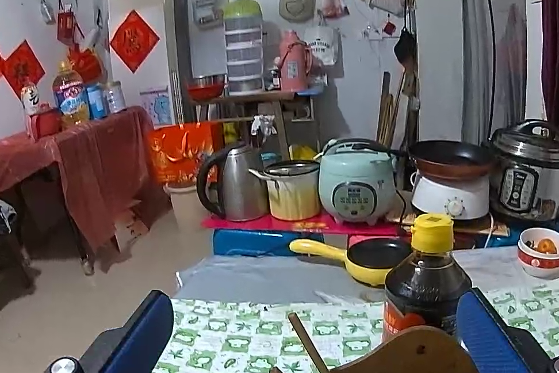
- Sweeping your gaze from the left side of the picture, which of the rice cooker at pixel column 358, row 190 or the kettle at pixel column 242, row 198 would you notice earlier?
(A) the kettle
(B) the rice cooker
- (A)
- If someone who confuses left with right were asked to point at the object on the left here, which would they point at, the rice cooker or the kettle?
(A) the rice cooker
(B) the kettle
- (A)
